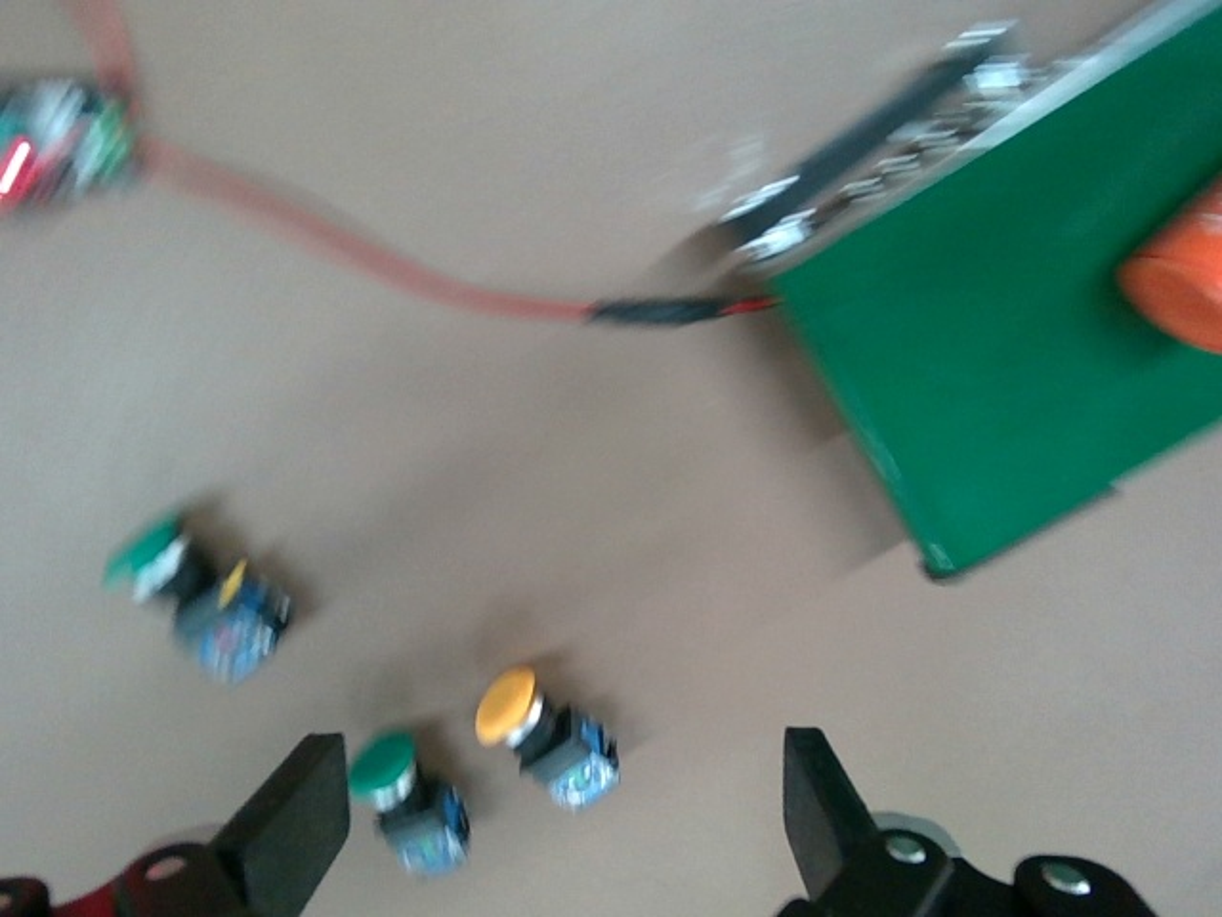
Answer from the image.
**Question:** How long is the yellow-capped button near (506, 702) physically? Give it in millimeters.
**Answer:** 41 mm.

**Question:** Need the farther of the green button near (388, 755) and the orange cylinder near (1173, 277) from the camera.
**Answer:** The green button.

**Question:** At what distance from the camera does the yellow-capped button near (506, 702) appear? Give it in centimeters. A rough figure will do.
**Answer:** 38 cm.

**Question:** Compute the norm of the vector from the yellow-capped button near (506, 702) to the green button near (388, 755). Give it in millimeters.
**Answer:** 75 mm.

